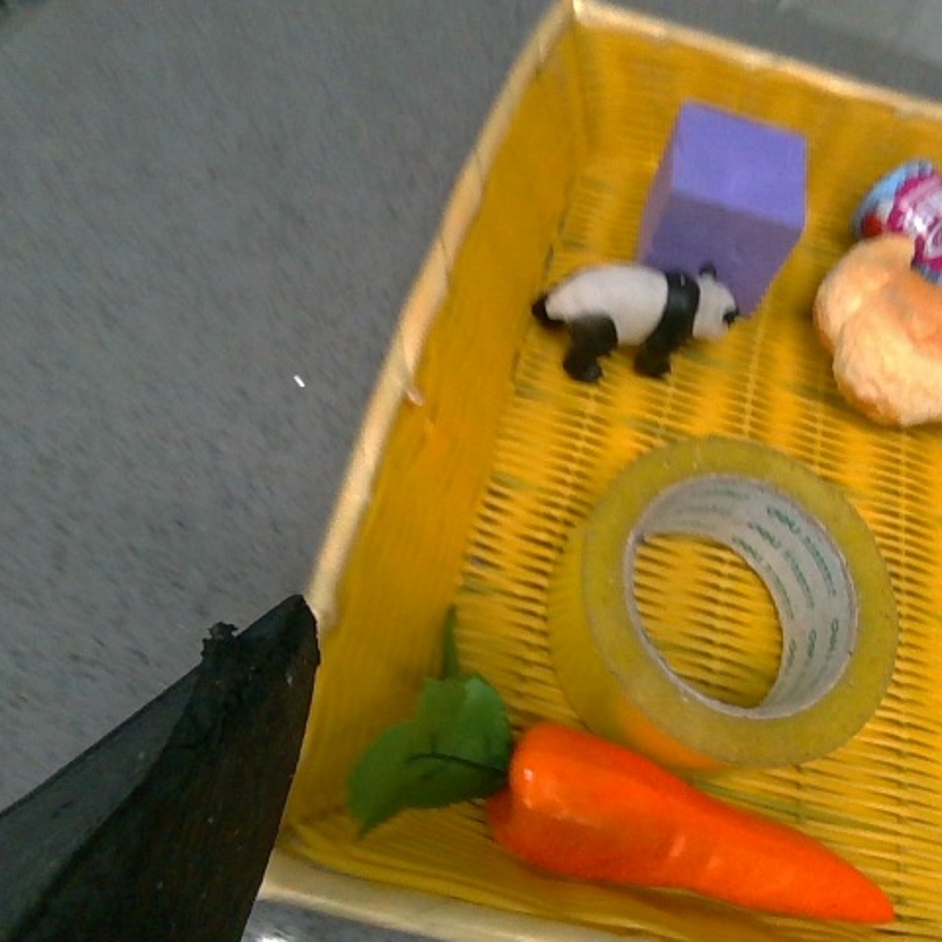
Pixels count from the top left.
If someone wants the gripper to back off from the tape, which way, left or right, should they move it in the camera's view? Answer: left
If the camera were rotated 180 degrees about its viewing axis, would the tape appear to the left of the gripper? Answer: yes
